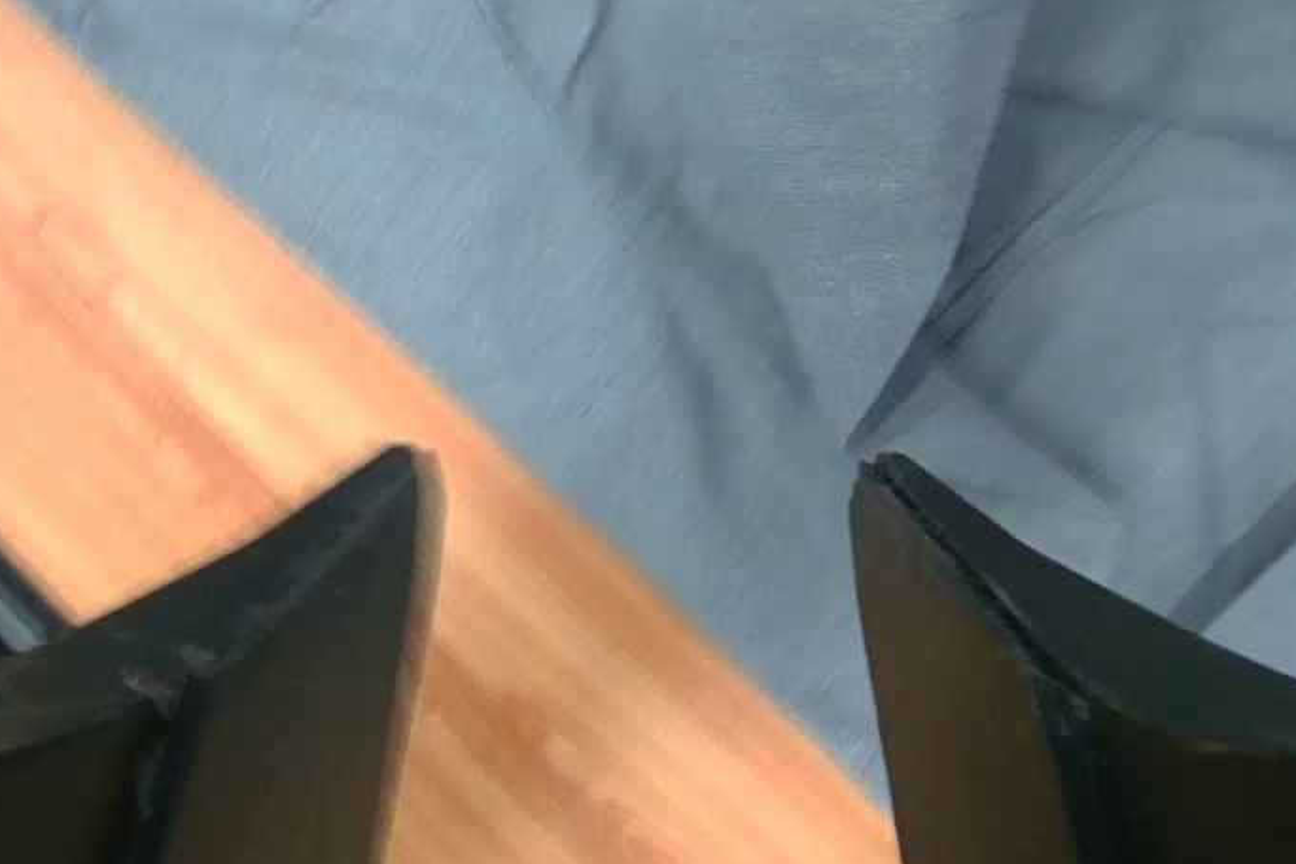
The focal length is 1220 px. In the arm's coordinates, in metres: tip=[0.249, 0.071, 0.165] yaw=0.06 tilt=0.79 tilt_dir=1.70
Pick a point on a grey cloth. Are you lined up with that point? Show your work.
Grey cloth: pixel (1026, 150)
Going straight down, the gripper lands at: (687, 351)
Error right in the image: about 0.078 m
Error up in the image: about 0.047 m
Image right, in the arm's axes = (cos(yaw), sin(yaw)) = (cos(0.06), sin(0.06)) = (0.998, 0.060)
Image up, in the arm's axes = (-sin(yaw), cos(yaw)) = (-0.060, 0.998)
Move = error right * image right + error up * image up = 0.078 * (0.998, 0.060) + 0.047 * (-0.060, 0.998) = (0.075, 0.052) m
Target = tip + move = (0.249, 0.071) + (0.075, 0.052) = (0.324, 0.123) m
Distance to move = sqrt(0.075^2 + 0.052^2) = 0.091 m
Lined up (within 0.02 m)? 0.091 >= 0.02, so no
